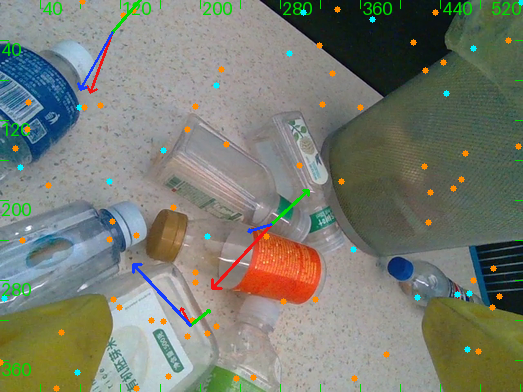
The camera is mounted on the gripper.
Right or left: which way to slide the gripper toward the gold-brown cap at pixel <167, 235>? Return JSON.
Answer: {"value": "left"}
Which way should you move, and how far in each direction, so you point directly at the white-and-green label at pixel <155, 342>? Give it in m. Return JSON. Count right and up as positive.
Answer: {"right_m": -0.068, "up_m": -0.097}
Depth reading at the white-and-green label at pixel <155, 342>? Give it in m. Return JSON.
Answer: {"value_m": 0.195}
